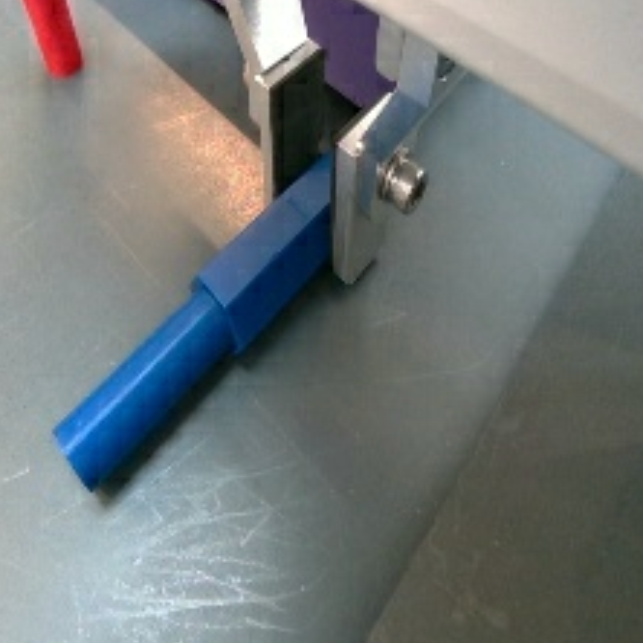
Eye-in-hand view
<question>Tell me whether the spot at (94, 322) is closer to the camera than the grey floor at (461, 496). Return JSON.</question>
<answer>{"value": false}</answer>
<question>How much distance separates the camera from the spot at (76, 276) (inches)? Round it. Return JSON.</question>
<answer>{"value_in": 6}</answer>
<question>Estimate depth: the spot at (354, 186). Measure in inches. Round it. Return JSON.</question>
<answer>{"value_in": 5}</answer>
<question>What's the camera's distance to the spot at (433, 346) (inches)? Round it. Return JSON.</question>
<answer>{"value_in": 6}</answer>
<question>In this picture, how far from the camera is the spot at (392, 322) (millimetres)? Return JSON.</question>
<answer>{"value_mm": 142}</answer>
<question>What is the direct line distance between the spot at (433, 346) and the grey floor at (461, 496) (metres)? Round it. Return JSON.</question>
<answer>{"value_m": 0.04}</answer>
